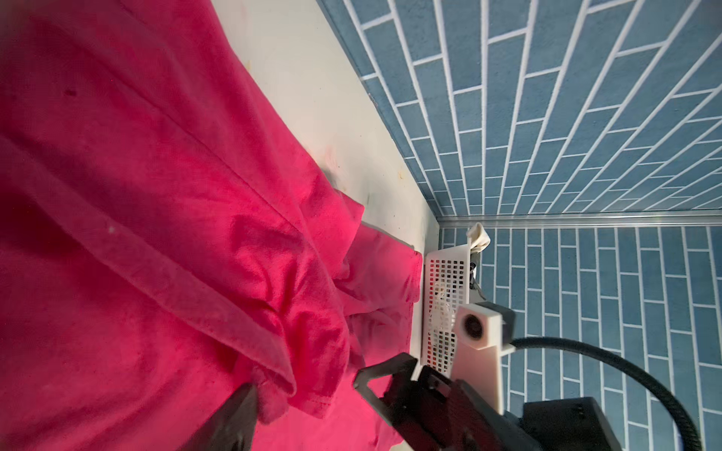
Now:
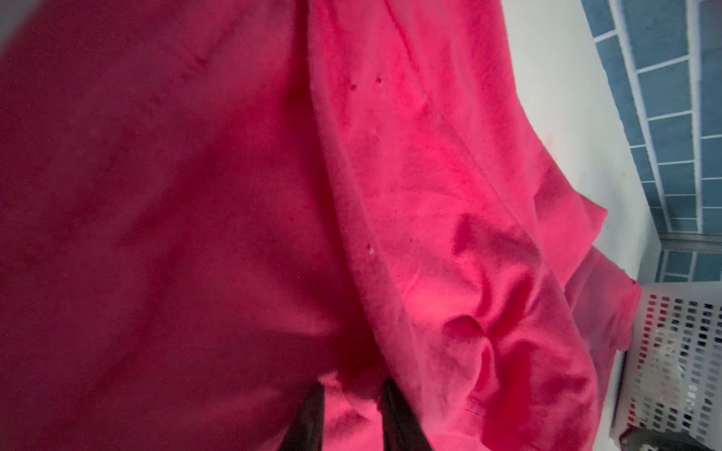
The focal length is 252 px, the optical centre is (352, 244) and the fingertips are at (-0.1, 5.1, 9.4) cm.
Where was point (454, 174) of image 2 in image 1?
[215, 182]
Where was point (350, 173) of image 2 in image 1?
[51, 176]
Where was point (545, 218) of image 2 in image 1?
[317, 215]
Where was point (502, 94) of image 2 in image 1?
[248, 113]
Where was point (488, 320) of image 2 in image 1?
[276, 301]
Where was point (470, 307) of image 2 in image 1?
[260, 293]
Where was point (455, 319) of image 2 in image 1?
[249, 304]
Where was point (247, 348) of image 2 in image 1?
out of view
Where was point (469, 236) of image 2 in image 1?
[243, 235]
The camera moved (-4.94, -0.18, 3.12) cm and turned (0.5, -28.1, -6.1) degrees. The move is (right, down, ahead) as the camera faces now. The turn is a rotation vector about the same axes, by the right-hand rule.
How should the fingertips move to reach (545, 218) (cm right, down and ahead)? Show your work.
Same point in image 1: (317, 215)
Lens distortion: small
With the camera's turn undone = (317, 215) rotated by (-0.5, 28.1, 6.1) degrees = (448, 219)
Disparity in x = 448 − 545 = -97 px
Pixels from centre = 448 − 352 = 96 px
Depth = (focal length × move right − pixels from centre × move ahead) / disparity = (252 × (-4.94) − 96 × 3.12) / (-97) = (-1244.88 − 299.52) / (-97) = -1544.4 / (-97) = 15.9 cm
Right of the camera = (x − centre x) × depth / focal length = (545 − 352) × 15.9 / 252 = 12.2 cm
Down from the camera = (y − centre y) × depth / focal length = (218 − 244) × 15.9 / 252 = -1.6 cm
From the fingertips = (right, down, depth) − fingertips = (12.2, -1.6, 15.9) − (-0.1, 5.1, 9.4) = (12.3, -6.7, 6.5) cm
Between the fingers? no
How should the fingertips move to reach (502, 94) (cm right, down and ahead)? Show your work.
Same point in image 1: (248, 113)
Lens distortion: small
With the camera's turn undone = (248, 113) rotated by (-0.5, 28.1, 6.1) degrees = (390, 120)
Disparity in x = 390 − 502 = -112 px
Pixels from centre = 390 − 352 = 38 px
Depth = (focal length × move right − pixels from centre × move ahead) / disparity = (252 × (-4.94) − 38 × 3.12) / (-112) = (-1244.88 − 118.56) / (-112) = -1363.44 / (-112) = 12.2 cm
Right of the camera ≈ 7.3 cm
Down from the camera ≈ -6.9 cm
From the fingertips = (right, down, depth) − fingertips = (7.3, -6.9, 12.2) − (-0.1, 5.1, 9.4) = (7.4, -12.0, 2.8) cm
Between the fingers? no
